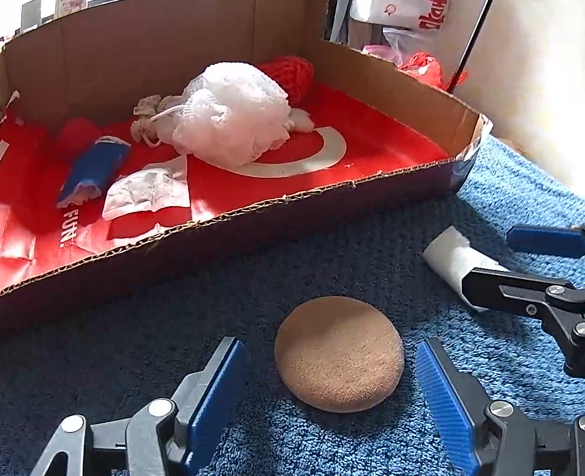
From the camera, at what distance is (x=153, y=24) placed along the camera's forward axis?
25.4 cm

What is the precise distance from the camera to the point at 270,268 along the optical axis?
0.542ft

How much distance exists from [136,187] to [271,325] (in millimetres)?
124

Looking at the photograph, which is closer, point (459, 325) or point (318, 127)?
point (459, 325)

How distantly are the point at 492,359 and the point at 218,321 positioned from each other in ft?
0.44

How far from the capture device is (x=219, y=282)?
0.511 feet

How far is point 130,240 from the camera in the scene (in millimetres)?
172

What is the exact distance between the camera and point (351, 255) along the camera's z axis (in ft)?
0.58

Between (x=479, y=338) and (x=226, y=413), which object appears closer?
(x=226, y=413)

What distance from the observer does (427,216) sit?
0.683 feet

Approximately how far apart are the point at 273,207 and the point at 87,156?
0.19m

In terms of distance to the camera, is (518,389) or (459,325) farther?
(459,325)

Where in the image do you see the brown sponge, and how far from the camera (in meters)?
[339,353], 0.123 meters

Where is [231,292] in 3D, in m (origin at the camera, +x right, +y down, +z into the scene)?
(-0.030, 0.026, 0.152)

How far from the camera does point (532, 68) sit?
0.70m

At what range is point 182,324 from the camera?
137mm

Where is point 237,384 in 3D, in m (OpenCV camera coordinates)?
(-0.020, 0.050, 0.102)

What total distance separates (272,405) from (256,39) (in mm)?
357
